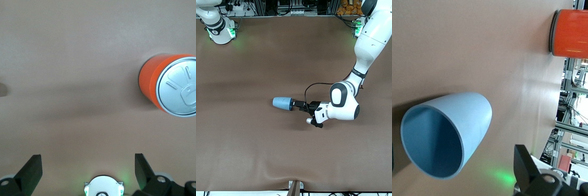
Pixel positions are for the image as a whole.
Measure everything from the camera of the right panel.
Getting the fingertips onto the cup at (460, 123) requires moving 0.4 cm to the right, 1.9 cm up and 2.4 cm forward.
